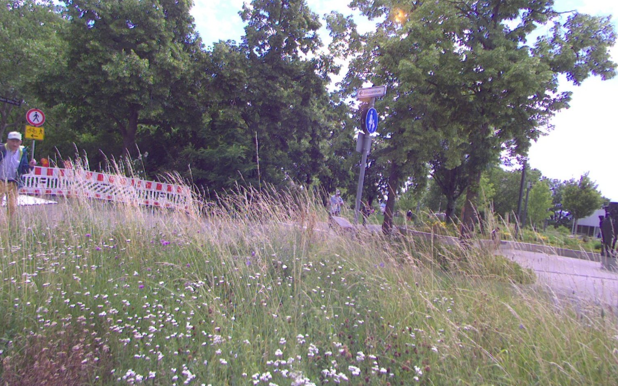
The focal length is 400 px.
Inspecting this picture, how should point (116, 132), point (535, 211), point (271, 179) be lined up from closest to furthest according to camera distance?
point (271, 179)
point (116, 132)
point (535, 211)

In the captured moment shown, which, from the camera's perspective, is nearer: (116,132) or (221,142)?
(221,142)

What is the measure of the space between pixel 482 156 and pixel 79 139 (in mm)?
18591

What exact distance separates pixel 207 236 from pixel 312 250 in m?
1.45

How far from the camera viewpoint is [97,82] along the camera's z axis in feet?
51.1

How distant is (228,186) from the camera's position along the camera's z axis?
53.6 feet

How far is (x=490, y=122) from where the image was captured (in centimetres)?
1203

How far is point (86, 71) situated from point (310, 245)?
14.2 m

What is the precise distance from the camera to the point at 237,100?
58.5 feet

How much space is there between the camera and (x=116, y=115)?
59.9 feet

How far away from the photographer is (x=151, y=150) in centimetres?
2059

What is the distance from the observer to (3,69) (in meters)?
30.2

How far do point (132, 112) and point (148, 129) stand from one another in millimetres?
1114

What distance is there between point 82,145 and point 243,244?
1804cm

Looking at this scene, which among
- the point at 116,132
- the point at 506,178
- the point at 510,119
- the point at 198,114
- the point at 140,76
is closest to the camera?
the point at 510,119

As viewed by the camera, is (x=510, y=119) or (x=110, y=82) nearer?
(x=510, y=119)

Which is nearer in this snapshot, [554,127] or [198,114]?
[198,114]

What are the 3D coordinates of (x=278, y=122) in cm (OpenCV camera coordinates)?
(-145, -318, 1882)

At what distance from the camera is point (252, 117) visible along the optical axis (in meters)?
21.3

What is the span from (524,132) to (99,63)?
50.7 feet

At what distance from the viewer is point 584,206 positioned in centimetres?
3115

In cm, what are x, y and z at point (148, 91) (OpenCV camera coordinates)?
(-667, -404, 1667)

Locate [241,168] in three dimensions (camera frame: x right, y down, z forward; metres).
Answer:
(-2.82, -0.99, 16.71)
